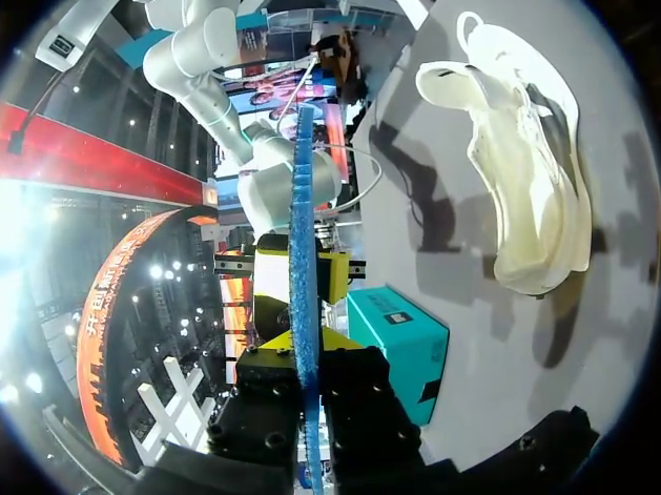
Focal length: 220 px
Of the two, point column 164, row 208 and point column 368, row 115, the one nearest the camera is point column 368, row 115.
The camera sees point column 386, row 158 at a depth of 60.9 centimetres.
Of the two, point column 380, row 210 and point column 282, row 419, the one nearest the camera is point column 282, row 419.
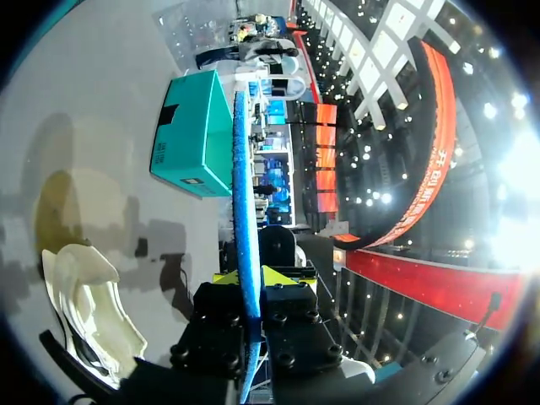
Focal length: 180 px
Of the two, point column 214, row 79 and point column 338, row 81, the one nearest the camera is point column 214, row 79.
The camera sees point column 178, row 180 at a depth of 43.2 centimetres.
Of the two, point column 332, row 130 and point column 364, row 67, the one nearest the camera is point column 364, row 67.
